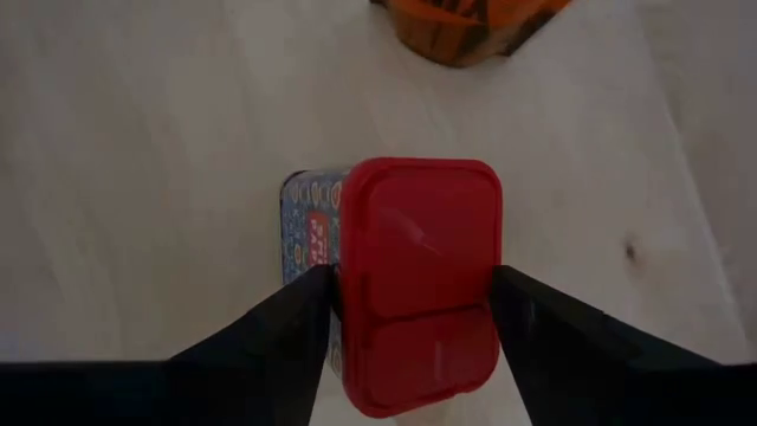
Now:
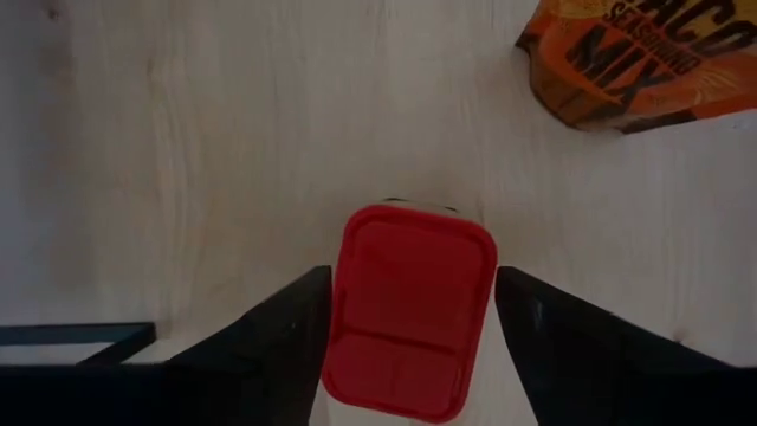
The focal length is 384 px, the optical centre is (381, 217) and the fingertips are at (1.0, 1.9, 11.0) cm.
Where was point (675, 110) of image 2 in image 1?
[534, 10]
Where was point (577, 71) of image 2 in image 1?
[424, 2]
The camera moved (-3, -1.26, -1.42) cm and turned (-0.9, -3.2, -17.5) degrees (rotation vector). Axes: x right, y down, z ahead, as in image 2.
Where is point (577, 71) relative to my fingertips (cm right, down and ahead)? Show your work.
In image 1: (424, 2)
Lens distortion: small
Without the rotation = (424, 2) rotated by (0.9, 3.2, 17.5) degrees = (511, 18)
Shift in x = 511 - 577 = -66 px
Pixels from centre = 511 - 381 = 130 px
Depth = (focal length * move right - pixels from centre * move ahead) / shift = (384 * (-3) - 130 * (-1.42)) / (-66) = (-1152 - (-184.6)) / (-66) = -967.4 / (-66) = 14.7 cm
Right of the camera: about 7.7 cm
Down from the camera: about -5.6 cm
From the fingertips = (right, down, depth) - fingertips = (7.7, -5.6, 14.7) - (1.0, 1.9, 11.0) = (6.7, -7.5, 3.7) cm
Between the fingers? no
